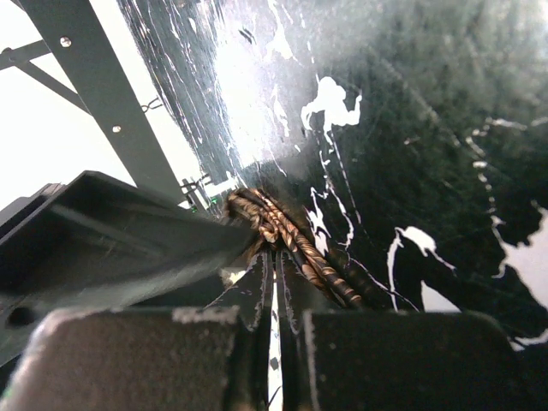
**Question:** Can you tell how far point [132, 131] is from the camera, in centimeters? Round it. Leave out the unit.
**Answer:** 38

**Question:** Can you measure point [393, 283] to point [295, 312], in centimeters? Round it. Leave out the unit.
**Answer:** 2

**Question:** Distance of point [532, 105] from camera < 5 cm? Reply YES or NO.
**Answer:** YES

